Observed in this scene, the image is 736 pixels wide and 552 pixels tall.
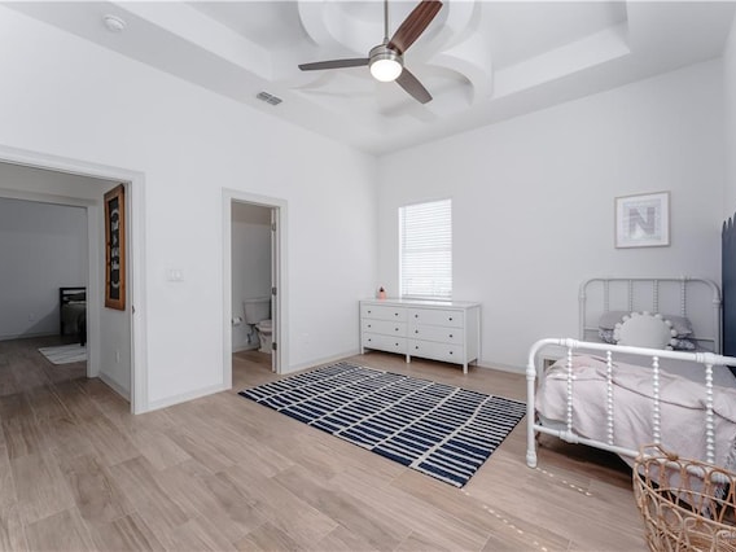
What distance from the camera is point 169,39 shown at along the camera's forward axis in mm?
2674

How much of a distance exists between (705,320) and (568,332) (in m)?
1.08

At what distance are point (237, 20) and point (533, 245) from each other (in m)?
3.54

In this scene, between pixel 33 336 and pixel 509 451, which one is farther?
pixel 33 336

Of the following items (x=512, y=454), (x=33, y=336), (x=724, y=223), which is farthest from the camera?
(x=33, y=336)

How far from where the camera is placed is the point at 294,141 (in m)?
4.19

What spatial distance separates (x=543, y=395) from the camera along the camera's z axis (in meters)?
2.06

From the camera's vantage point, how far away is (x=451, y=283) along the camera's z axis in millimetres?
4517

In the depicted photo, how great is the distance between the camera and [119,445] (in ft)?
7.90

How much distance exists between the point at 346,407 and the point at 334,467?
2.89 ft

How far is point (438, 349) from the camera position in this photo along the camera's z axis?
13.6 ft

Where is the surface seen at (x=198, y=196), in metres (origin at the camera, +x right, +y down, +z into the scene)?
(-1.60, -0.76, 3.36)

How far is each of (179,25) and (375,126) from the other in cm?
232

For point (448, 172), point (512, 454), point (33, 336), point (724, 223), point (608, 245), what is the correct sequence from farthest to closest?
point (33, 336) > point (448, 172) > point (608, 245) > point (724, 223) > point (512, 454)

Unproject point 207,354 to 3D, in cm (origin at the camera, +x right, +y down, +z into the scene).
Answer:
(-154, 76, 341)

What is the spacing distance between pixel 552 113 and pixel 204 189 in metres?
3.71

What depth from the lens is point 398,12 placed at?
2.62 metres

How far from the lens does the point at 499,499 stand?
5.80 ft

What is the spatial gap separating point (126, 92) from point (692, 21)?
4.34 m

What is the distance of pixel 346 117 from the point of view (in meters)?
4.07

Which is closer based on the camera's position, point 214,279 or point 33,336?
point 214,279

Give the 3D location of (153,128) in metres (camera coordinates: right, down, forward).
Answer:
(-1.85, -1.27, 3.07)

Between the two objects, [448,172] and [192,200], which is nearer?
[192,200]
